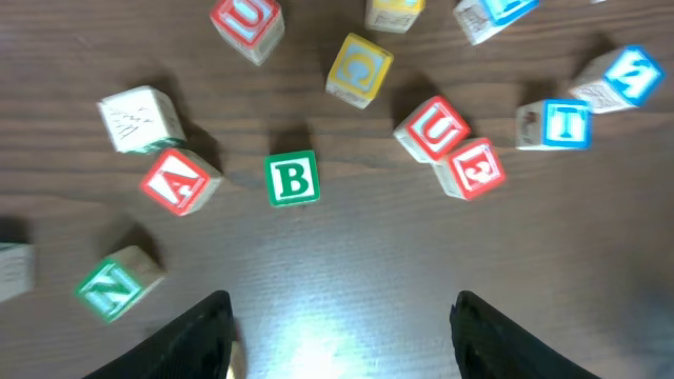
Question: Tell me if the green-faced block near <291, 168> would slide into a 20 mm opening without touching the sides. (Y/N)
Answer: N

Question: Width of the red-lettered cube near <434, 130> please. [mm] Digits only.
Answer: 37

